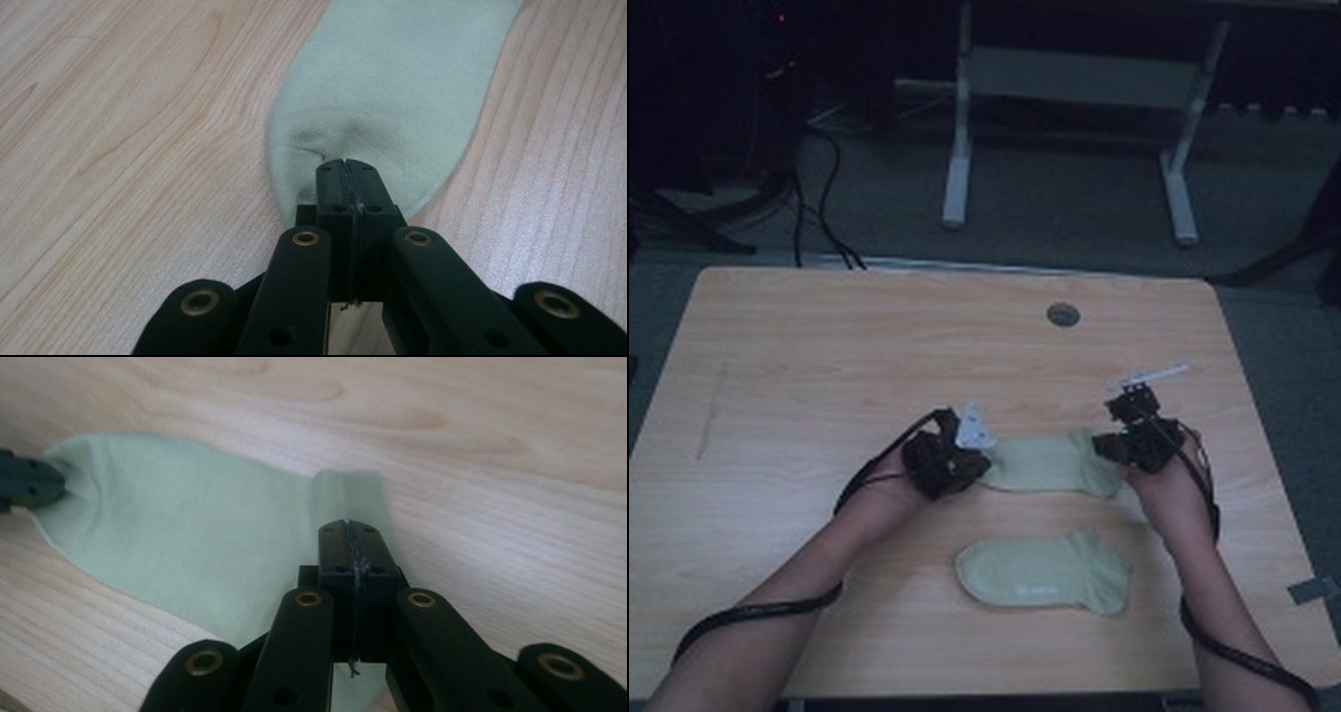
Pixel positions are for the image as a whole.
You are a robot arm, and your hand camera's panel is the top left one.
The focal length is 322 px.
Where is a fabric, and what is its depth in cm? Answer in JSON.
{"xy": [392, 81], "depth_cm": 11.5}
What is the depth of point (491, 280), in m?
0.099
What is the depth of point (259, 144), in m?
0.127
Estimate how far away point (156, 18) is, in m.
0.165
